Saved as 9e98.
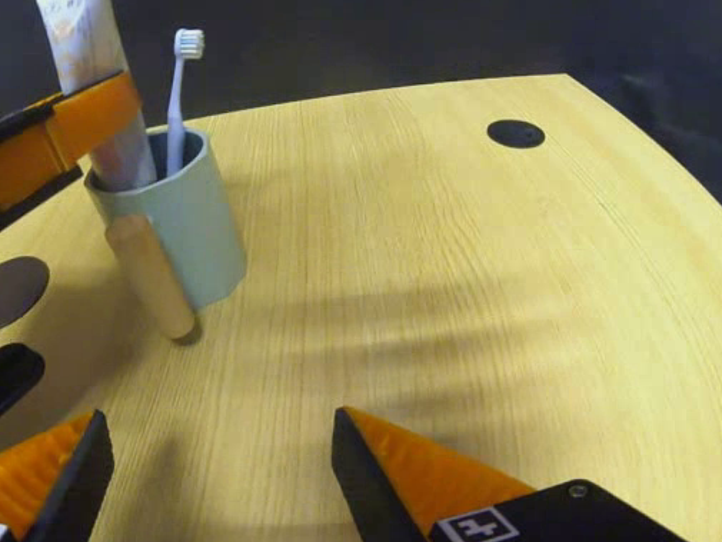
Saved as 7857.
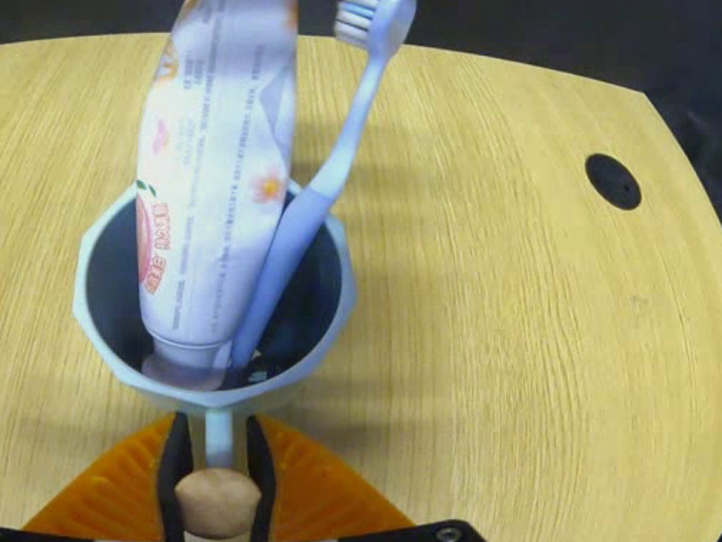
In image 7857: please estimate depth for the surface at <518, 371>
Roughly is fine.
approximately 9 in
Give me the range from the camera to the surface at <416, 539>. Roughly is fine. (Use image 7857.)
approximately 3 in
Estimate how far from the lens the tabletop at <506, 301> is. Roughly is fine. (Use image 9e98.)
approximately 10 in
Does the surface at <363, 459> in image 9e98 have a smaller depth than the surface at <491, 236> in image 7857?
yes
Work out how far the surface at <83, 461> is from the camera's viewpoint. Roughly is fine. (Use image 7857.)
approximately 6 in
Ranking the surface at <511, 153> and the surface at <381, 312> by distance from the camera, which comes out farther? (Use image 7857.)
the surface at <511, 153>
